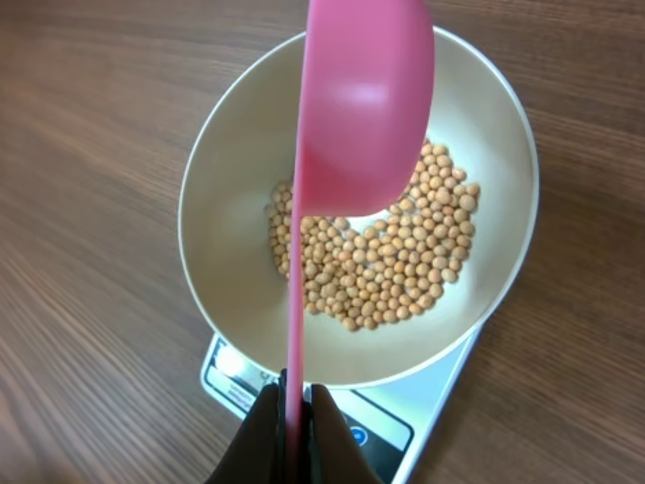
The spot at pixel x=638, y=190 has a depth from the camera of 9.5 inches.
The spot at pixel x=112, y=66 appears at a camera distance of 17.2 inches.
The real-world distance between the spot at pixel x=112, y=66 and the spot at pixel x=447, y=112 is approximately 14.3 inches.
The estimated distance from the spot at pixel x=86, y=75 to the spot at pixel x=109, y=298 is 9.6 inches.
